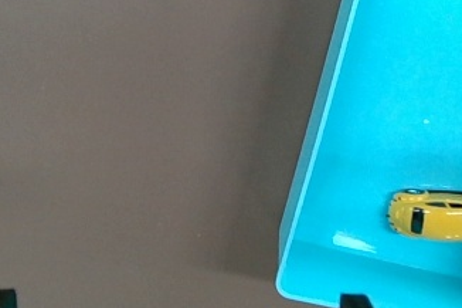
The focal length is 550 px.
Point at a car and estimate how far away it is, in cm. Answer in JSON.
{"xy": [442, 215], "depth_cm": 51.4}
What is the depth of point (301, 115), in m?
0.541
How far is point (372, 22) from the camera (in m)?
0.517
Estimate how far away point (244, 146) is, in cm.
54.9
